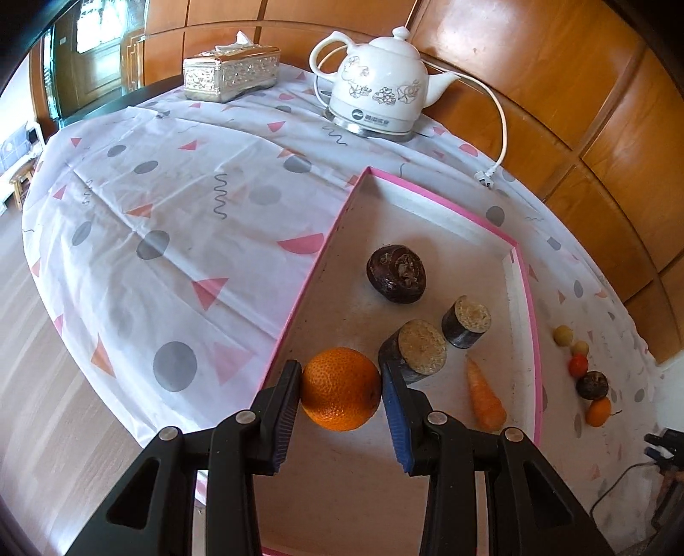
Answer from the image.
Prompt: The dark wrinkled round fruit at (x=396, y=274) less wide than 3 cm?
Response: no

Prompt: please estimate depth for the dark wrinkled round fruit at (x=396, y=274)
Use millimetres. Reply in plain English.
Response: The dark wrinkled round fruit at (x=396, y=274) lies at roughly 171 mm from the camera.

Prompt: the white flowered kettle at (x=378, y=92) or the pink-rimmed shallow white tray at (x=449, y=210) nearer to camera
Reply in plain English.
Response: Depth-wise, of the white flowered kettle at (x=378, y=92) and the pink-rimmed shallow white tray at (x=449, y=210), the nearer is the pink-rimmed shallow white tray.

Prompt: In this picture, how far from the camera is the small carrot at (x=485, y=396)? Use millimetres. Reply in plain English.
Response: The z-distance from the camera to the small carrot at (x=485, y=396) is 148 mm.

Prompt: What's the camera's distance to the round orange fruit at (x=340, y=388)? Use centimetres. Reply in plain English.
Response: The distance between the lens and the round orange fruit at (x=340, y=388) is 9.9 cm.

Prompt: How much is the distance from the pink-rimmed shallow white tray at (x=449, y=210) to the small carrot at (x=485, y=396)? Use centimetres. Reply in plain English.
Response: The distance from the pink-rimmed shallow white tray at (x=449, y=210) to the small carrot at (x=485, y=396) is 18.0 cm.

